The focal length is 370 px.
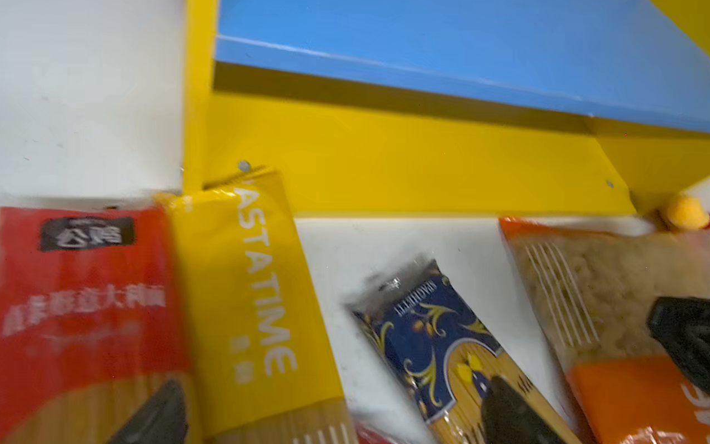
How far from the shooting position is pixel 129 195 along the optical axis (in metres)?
0.249

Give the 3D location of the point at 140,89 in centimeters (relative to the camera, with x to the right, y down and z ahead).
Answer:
(-17.8, -10.3, 29.1)

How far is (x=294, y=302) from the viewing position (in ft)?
0.688

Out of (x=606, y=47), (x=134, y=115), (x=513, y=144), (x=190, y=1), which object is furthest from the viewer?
(x=513, y=144)

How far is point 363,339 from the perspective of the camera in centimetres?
27.0

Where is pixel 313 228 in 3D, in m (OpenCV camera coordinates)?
(-0.034, 0.003, 0.294)

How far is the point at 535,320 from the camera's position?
0.336 metres

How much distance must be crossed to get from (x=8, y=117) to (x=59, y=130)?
0.033 metres

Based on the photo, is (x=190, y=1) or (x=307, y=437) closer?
(x=190, y=1)

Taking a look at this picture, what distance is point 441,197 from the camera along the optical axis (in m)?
0.348

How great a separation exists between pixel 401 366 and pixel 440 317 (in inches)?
1.65

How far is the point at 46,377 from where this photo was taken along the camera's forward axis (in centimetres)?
13.7

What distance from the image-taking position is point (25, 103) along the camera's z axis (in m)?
0.249

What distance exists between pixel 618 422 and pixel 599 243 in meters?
0.129

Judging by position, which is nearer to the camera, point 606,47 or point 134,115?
point 134,115

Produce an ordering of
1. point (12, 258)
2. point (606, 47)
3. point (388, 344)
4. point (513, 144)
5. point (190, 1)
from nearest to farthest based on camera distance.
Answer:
point (190, 1) < point (12, 258) < point (388, 344) < point (606, 47) < point (513, 144)

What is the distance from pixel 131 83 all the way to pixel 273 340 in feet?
0.782

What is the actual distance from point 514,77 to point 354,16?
0.336 feet

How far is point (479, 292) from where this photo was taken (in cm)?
32.7

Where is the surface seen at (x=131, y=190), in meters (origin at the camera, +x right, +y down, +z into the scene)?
(-0.156, -0.021, 0.252)

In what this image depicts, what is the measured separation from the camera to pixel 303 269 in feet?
0.741

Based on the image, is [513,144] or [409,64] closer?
[409,64]
